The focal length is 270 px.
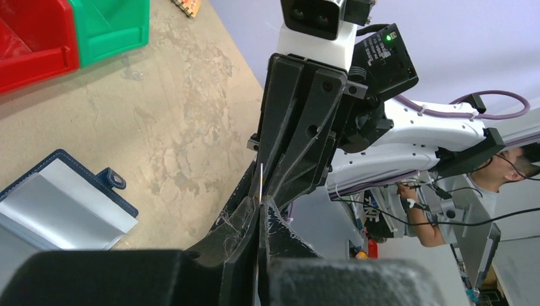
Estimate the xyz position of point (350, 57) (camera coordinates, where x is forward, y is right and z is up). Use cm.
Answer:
(21.3, 6.0, 7.7)

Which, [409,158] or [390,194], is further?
[390,194]

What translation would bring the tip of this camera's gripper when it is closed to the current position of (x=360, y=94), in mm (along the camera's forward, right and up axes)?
(58, 73, 71)

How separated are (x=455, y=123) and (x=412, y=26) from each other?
11.55 inches

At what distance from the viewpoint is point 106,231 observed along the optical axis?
0.855 feet

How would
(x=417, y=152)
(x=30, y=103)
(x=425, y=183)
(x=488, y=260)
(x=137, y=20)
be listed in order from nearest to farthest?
(x=30, y=103), (x=137, y=20), (x=417, y=152), (x=488, y=260), (x=425, y=183)

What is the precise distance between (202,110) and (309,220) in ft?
1.238

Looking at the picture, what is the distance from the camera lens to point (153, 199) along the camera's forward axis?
1.163 feet

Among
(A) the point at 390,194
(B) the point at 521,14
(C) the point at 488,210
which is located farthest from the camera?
(A) the point at 390,194

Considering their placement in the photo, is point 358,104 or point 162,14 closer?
point 358,104

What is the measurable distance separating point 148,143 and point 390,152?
1.249 ft

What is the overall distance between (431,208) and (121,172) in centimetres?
81.9

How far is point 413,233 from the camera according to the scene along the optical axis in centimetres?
138.9

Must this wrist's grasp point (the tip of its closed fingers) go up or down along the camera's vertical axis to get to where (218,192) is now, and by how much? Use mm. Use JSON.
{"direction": "down", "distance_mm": 36}

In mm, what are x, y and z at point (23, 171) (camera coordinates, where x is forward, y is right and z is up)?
(252, -233, -15)

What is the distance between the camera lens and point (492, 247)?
22.86 inches

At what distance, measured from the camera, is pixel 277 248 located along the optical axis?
7.9 cm

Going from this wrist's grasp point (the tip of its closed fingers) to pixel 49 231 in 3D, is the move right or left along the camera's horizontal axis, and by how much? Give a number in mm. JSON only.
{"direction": "left", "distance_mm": 193}

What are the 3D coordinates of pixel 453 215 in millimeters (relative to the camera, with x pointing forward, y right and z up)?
(775, 512, -172)

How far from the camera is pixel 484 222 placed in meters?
0.605

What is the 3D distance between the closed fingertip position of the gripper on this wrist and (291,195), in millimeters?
79

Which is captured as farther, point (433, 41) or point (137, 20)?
point (433, 41)

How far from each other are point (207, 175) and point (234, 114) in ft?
0.582

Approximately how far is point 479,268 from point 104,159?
2.448 ft

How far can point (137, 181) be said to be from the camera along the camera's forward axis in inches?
13.56

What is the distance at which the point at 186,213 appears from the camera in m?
0.393

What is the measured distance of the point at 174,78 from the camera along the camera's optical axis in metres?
0.462
